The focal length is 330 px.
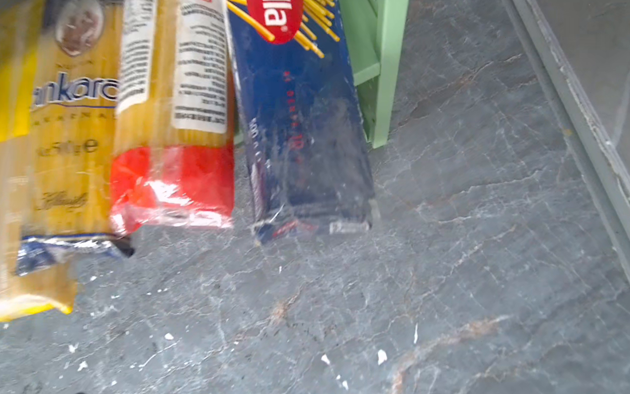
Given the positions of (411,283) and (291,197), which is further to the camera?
(411,283)

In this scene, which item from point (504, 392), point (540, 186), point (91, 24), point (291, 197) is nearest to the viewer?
point (291, 197)

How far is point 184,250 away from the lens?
1.123 ft

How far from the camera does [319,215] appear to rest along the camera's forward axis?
17.2 centimetres

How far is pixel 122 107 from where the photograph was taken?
0.205 metres

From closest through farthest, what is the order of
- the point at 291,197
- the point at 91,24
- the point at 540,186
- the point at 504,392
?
the point at 291,197 → the point at 91,24 → the point at 504,392 → the point at 540,186

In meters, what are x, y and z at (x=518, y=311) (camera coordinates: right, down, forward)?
(0.157, 0.086, 0.288)

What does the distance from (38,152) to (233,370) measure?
0.237 m

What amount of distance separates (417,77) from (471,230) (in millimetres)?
149

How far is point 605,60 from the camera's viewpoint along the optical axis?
13.67 inches

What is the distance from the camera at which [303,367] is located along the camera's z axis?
293 mm

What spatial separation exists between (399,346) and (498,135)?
196 millimetres

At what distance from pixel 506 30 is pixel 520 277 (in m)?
0.217

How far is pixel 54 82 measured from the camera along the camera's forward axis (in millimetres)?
219

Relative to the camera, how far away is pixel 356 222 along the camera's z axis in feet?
0.584

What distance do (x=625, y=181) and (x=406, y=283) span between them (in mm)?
191

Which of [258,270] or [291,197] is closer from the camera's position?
[291,197]

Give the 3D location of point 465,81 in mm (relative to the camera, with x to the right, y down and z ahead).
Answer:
(137, -100, 350)

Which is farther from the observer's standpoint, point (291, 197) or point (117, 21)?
point (117, 21)

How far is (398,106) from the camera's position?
1.158 ft

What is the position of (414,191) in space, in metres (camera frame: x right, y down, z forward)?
(0.087, -0.004, 0.326)

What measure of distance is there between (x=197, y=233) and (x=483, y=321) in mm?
274

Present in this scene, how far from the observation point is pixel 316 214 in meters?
0.171
